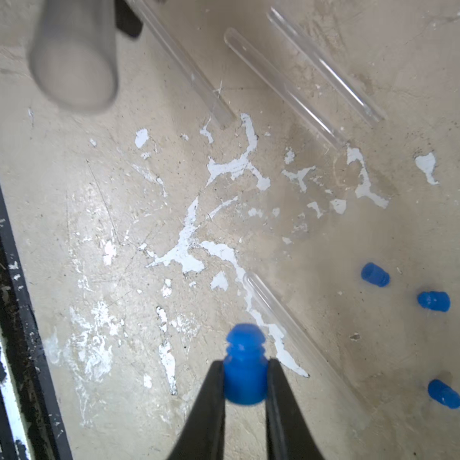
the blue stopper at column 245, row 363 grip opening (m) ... 0.015
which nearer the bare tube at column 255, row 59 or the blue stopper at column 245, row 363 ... blue stopper
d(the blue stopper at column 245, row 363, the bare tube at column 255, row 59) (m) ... 0.257
